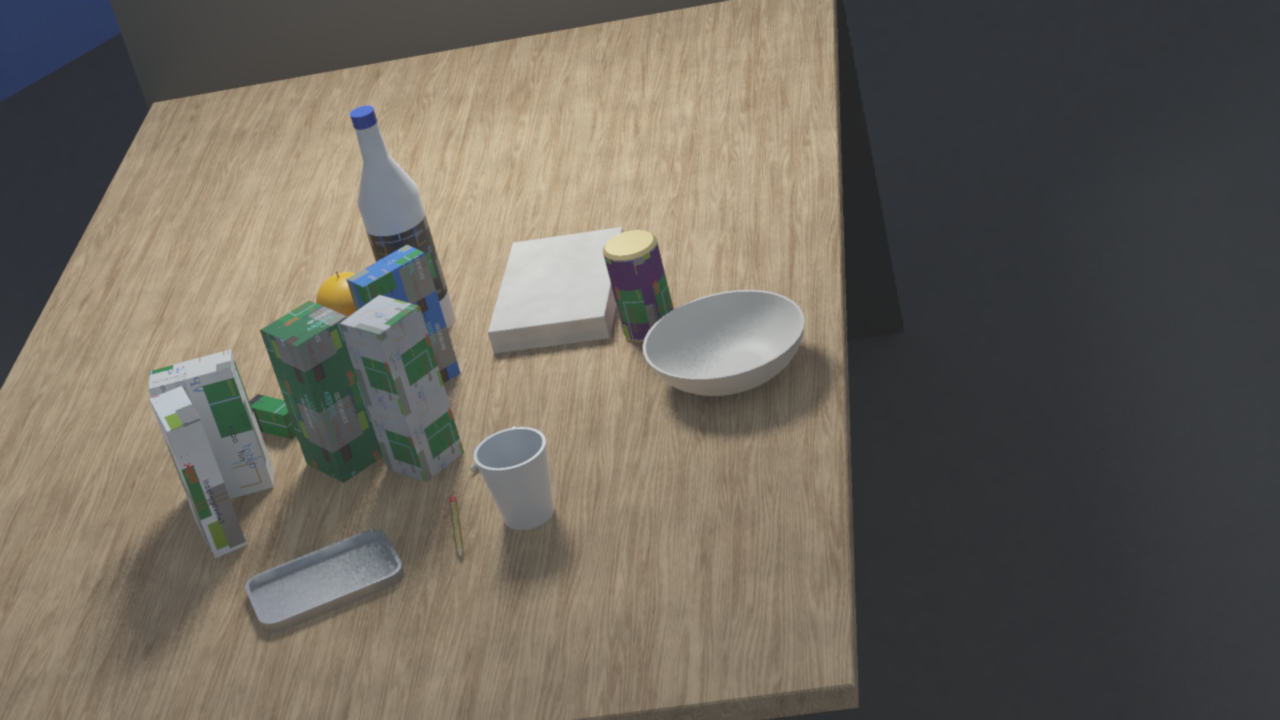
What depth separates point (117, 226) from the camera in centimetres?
340.7

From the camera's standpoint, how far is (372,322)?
257.2cm

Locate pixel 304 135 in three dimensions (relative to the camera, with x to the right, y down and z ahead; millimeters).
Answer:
(-506, -339, 3540)

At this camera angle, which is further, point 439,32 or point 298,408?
point 439,32

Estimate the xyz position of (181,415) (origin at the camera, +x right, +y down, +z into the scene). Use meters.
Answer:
(-0.497, 0.060, 2.544)

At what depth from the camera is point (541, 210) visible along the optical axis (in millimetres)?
3159

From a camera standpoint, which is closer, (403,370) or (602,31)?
(403,370)

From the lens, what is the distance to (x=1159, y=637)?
3136mm

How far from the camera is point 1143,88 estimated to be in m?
4.48

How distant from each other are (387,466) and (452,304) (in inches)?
14.32

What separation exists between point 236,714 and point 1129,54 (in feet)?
9.22

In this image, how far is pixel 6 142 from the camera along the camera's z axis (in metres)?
5.48

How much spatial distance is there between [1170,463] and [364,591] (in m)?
1.46

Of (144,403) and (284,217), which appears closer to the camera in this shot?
(144,403)

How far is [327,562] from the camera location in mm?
2548

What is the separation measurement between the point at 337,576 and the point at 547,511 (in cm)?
23.6

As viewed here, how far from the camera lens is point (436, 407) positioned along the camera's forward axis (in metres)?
2.63

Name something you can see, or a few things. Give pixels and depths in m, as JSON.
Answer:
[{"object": "box", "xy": [554, 293], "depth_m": 2.888}]
